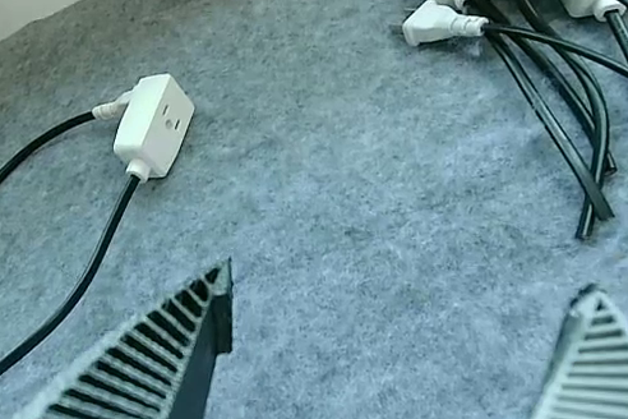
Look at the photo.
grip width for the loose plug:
1.9 centimeters
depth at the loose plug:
31.8 centimeters
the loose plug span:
4.0 centimeters
